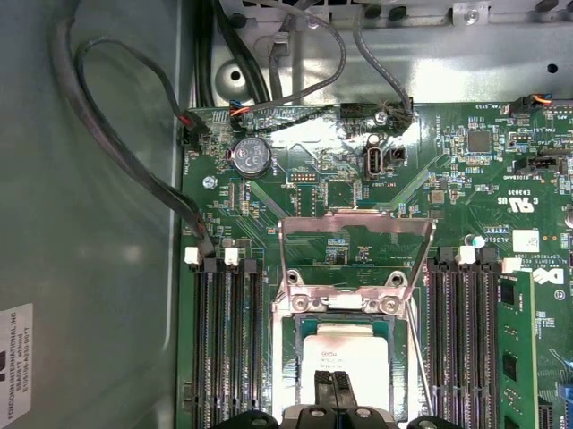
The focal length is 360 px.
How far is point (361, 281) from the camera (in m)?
0.19
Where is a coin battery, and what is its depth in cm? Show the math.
Position in the image: (252, 156)
Edges: (238, 171), (266, 142)
Apparent size = sqrt((266 - 238)^2 + (171 - 142)^2) = 40 px
True size: about 2.2 cm
Distance from the camera = focal length * true size / apparent size = 360 * 2.2 / 40 = 19.8 cm
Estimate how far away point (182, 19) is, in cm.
20.0
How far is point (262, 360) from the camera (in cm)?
18.9
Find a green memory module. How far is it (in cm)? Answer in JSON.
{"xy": [510, 358], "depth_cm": 17.6}
